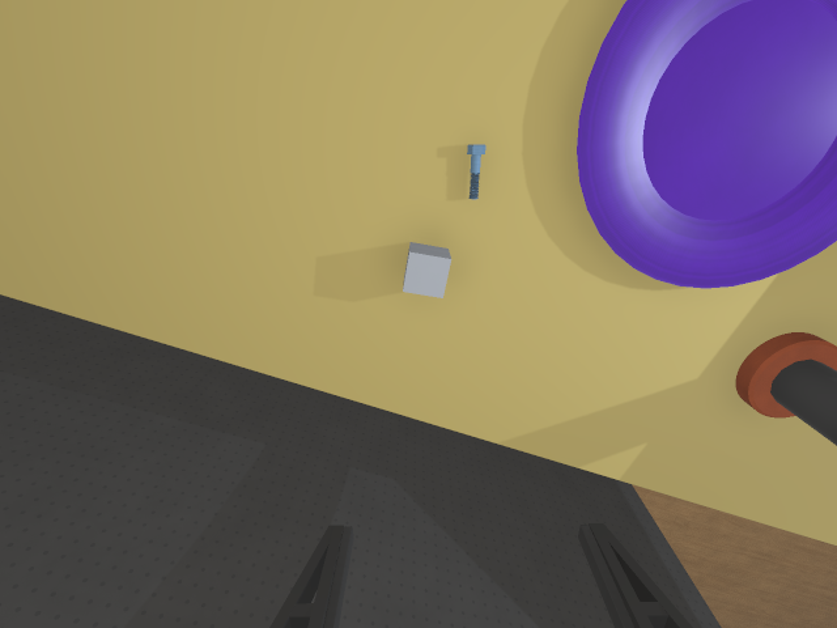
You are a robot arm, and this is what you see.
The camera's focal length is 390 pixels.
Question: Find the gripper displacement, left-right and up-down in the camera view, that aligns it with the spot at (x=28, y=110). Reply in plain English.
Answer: Lining the jaws up with the spot at (x=28, y=110) requires a translation of 31.4cm to the left and 11.5cm up.

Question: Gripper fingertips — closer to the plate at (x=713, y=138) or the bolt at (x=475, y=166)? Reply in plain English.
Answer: Checking the plate at (x=713, y=138) against the bolt at (x=475, y=166), the one nearer my gripper is the bolt.

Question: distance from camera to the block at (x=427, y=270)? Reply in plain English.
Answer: The block at (x=427, y=270) lies at roughly 32.1cm from the camera.

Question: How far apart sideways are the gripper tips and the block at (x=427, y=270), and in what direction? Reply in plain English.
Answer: The left/right displacement of the block at (x=427, y=270) relative to the tool tip is 0.6cm to the left.

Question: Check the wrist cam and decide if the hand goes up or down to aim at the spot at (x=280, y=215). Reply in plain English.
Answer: To line up on the spot at (x=280, y=215), the camera view shows the gripper should go up.

